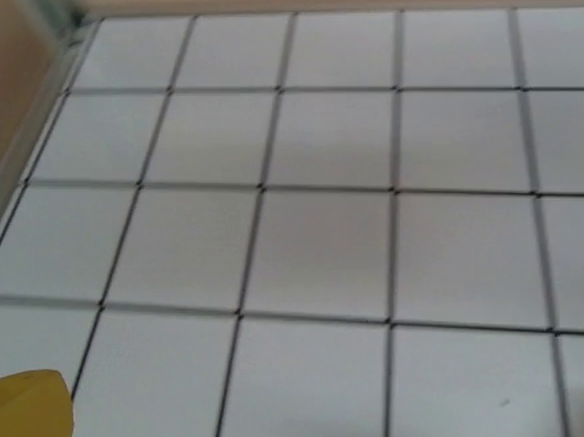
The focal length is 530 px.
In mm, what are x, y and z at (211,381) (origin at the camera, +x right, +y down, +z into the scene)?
(-50, 102, 335)

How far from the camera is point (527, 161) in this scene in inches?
14.87

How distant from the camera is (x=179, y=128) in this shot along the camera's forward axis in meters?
0.45

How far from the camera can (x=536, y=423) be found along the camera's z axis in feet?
0.96

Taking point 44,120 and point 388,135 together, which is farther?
point 44,120

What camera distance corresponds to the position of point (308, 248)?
37.1 cm

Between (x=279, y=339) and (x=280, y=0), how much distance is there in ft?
1.10

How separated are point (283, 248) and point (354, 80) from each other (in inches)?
6.51

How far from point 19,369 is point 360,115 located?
1.004 feet

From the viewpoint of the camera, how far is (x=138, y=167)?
43.2 cm

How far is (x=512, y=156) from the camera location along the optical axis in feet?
1.25

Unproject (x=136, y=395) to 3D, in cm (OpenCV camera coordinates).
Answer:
(-9.7, 11.1, 33.9)

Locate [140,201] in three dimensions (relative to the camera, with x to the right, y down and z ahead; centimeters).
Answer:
(-11.6, -1.3, 41.5)

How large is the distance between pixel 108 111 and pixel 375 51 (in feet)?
0.79

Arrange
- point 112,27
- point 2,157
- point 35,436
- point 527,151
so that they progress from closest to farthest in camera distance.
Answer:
point 35,436, point 527,151, point 2,157, point 112,27

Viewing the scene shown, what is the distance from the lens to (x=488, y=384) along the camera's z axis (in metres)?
0.31

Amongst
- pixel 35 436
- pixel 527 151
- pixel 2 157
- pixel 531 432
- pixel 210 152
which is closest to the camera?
pixel 35 436

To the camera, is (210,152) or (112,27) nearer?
(210,152)

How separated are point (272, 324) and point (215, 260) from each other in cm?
6.5

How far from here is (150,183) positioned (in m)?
0.42

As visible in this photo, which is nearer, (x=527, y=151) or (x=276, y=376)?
(x=276, y=376)

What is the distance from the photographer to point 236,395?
12.92 inches

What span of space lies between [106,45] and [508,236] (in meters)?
0.41
